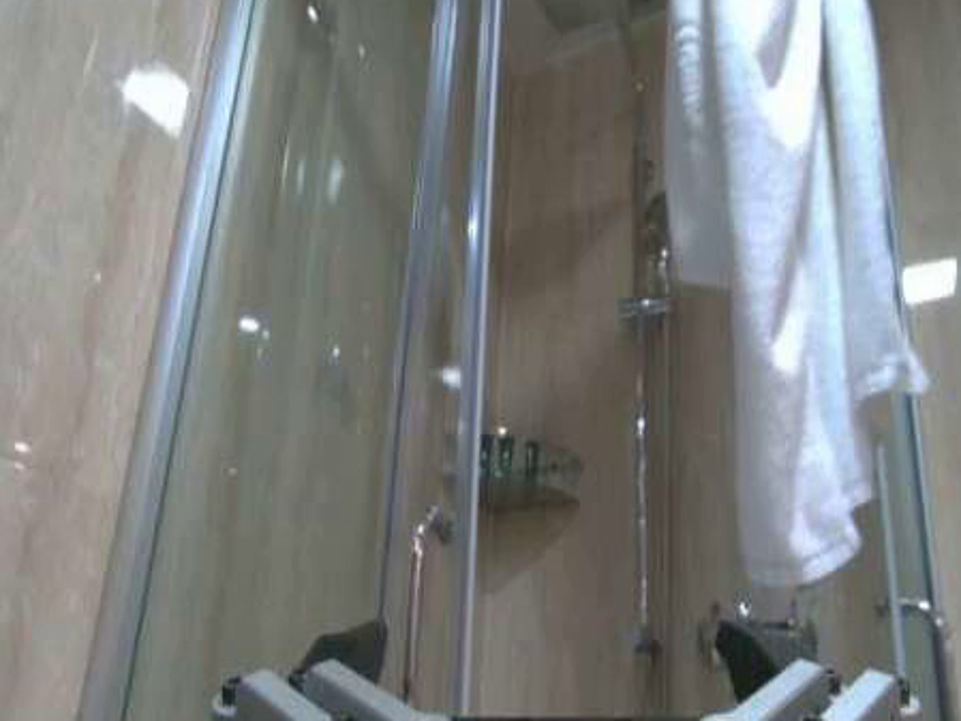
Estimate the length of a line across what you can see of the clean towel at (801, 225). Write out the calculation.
Actual span ≈ 22.8 cm
Edges: (676, 244), (887, 213)
Span in pixels = √((887 − 676)² + (244 − 213)²) = 213 px
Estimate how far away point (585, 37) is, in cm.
156.6
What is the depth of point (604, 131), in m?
1.778
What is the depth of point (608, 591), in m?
1.467
